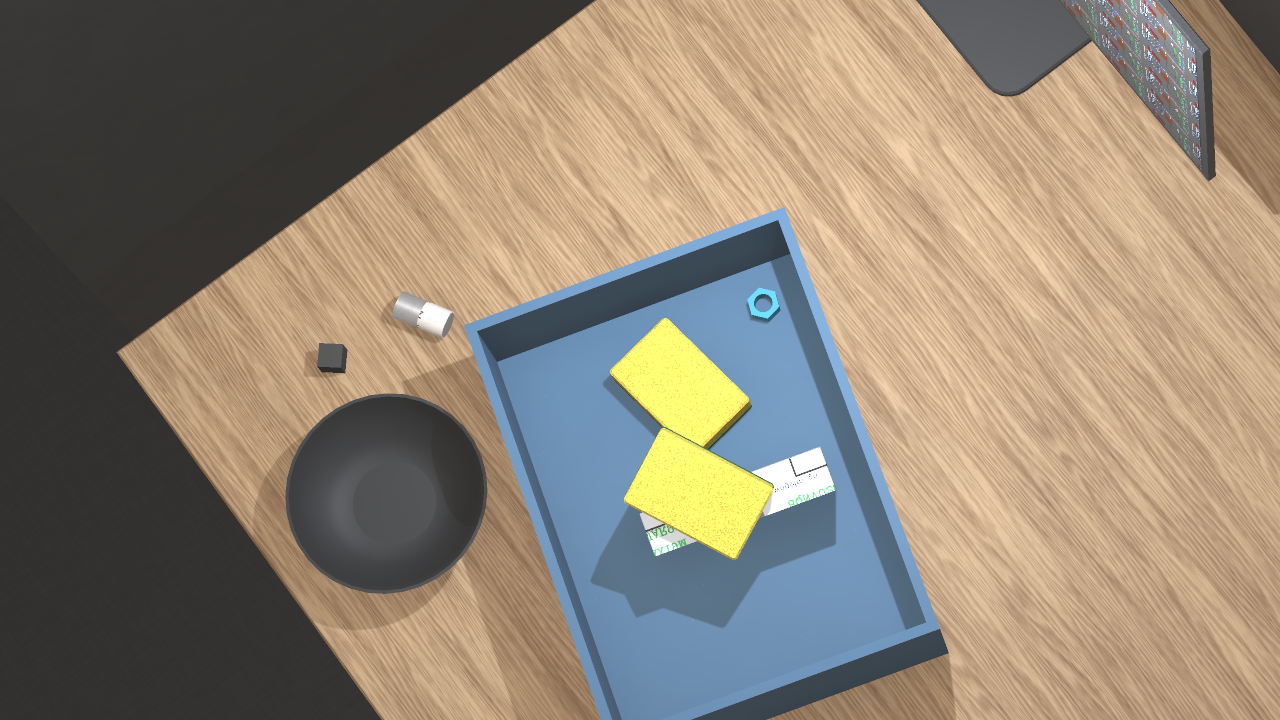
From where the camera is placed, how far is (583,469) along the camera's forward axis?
443.2 cm

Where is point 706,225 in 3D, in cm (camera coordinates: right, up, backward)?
(6.0, 12.1, -447.3)

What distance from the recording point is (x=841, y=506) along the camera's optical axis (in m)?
4.395

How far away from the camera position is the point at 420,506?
4442mm

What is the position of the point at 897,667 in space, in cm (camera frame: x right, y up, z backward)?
(22.5, -26.9, -433.8)

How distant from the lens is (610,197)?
4491 millimetres

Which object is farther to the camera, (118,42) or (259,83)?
(259,83)

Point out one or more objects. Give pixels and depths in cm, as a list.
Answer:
- sponge (680,386): 441.0 cm
- nut (770,312): 443.0 cm

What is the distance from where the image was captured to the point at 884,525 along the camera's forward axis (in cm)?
438.6

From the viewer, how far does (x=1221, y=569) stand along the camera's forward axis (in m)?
4.343

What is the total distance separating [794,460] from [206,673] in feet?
4.172

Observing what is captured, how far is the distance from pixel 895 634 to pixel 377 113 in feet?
3.889

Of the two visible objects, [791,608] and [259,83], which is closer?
[791,608]

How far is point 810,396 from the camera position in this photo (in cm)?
442.2

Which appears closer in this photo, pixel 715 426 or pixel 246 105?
pixel 715 426

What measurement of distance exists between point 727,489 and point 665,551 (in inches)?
3.18

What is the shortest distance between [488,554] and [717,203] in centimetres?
37.9

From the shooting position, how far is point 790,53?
4.501m
